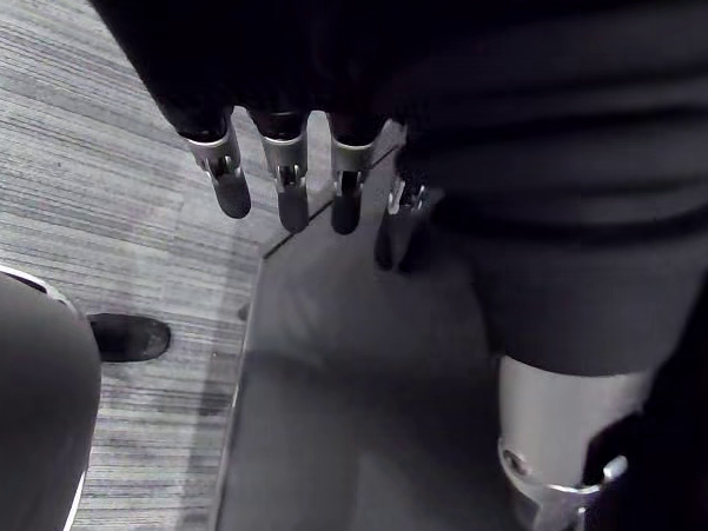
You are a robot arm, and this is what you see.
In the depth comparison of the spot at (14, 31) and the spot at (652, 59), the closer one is the spot at (652, 59).
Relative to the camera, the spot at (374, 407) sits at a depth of 0.141 meters.
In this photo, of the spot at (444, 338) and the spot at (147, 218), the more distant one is the spot at (147, 218).
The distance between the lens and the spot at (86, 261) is 0.518 meters.
